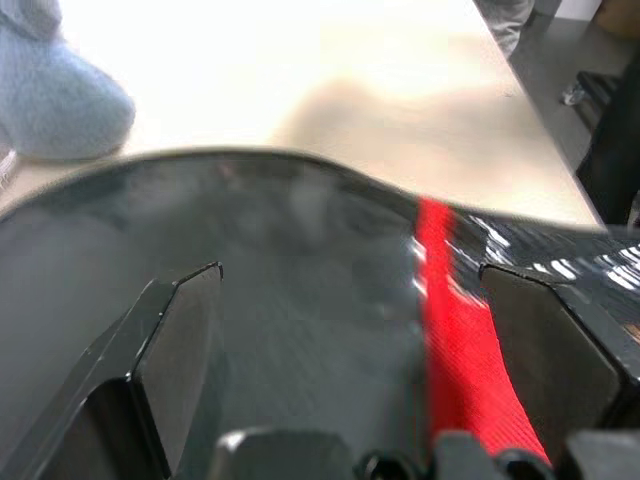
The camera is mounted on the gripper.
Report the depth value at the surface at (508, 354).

approximately 3.6 in

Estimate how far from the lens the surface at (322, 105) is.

approximately 10.5 in

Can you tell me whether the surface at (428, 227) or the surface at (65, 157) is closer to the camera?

the surface at (428, 227)

